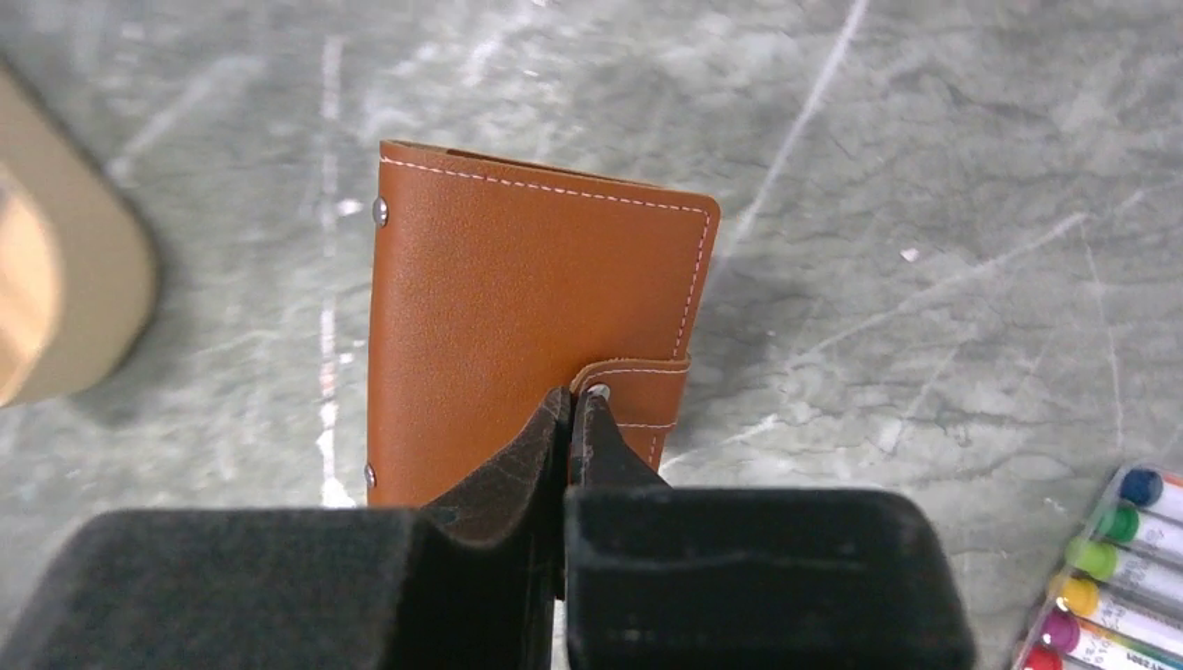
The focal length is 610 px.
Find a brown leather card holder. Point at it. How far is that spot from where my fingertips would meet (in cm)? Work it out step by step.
Where the fingertips would meet: pixel (578, 408), depth ≈ 14.9 cm
Brown leather card holder: pixel (540, 261), depth ≈ 14.1 cm
Forward = object depth - fingertip depth = 14.1 - 14.9 = -0.8 cm
Right of the fingertips ≈ -0.9 cm
Down from the fingertips ≈ -3.5 cm
Straight-line distance = √(forward² + right² + down²) = √((-0.8)² + (-0.9)² + (-3.5)²) = 3.7 cm
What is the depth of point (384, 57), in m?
0.226
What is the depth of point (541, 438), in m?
0.109
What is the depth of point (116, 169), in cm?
26.6
